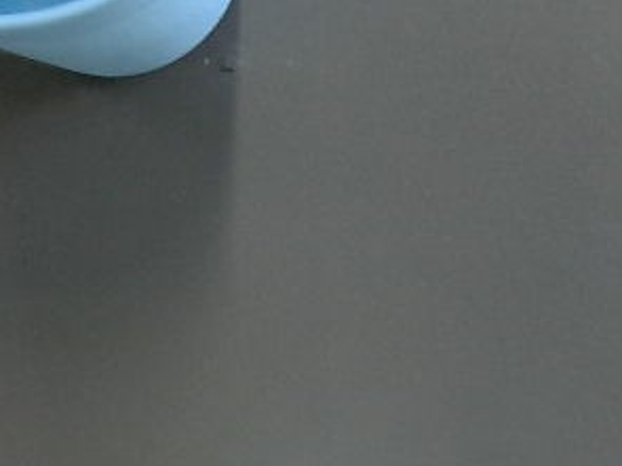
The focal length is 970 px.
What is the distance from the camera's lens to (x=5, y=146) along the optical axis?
22.1 centimetres

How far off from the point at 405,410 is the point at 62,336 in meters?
0.079

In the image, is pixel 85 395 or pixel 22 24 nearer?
pixel 22 24

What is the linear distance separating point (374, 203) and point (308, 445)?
0.056 metres

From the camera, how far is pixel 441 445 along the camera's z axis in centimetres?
21.5

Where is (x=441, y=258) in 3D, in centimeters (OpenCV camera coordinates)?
(2.9, 0.6, 21.7)

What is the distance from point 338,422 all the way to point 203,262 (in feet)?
0.153

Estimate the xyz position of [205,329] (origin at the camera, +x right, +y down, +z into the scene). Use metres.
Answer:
(-0.024, 0.022, 0.217)

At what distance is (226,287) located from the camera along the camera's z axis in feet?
0.715

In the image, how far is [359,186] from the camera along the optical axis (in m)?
0.218

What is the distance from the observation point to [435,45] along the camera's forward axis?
0.722ft

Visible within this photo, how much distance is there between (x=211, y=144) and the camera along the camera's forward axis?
22.0 centimetres

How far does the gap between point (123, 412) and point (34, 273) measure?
0.037 metres

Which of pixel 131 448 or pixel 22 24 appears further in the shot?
pixel 131 448

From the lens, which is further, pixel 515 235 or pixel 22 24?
pixel 515 235

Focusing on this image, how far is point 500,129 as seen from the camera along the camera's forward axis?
21.8 cm

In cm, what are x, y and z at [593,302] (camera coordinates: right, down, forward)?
(6.2, 1.5, 21.6)

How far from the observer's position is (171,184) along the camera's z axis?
220mm

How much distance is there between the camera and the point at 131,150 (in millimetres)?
220

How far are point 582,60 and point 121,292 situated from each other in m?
0.115
